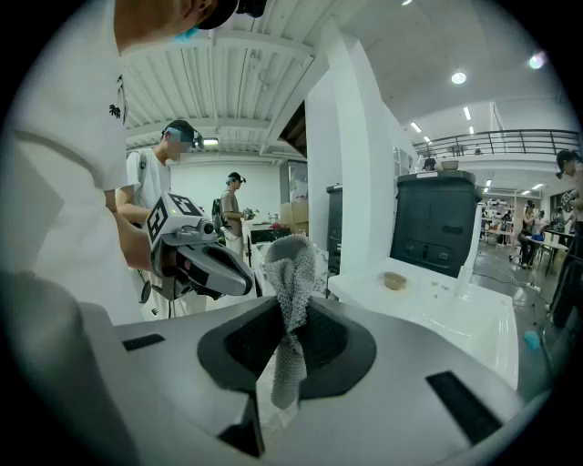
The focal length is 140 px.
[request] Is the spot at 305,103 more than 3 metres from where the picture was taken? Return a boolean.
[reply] false
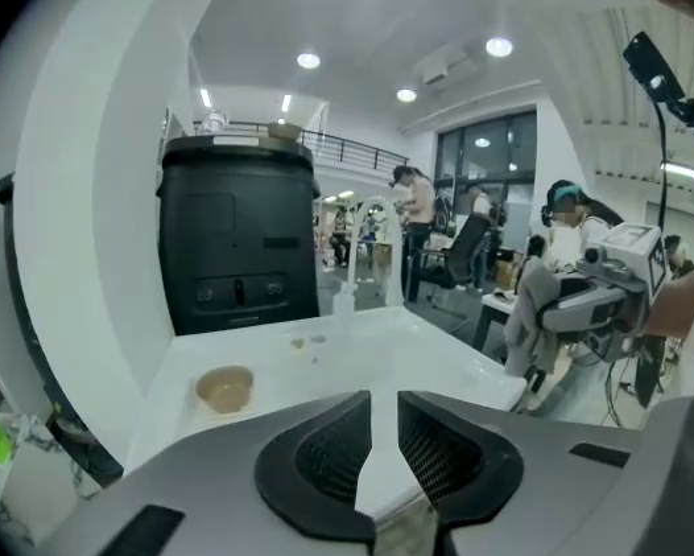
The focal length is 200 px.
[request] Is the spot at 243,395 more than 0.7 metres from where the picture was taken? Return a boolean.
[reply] false
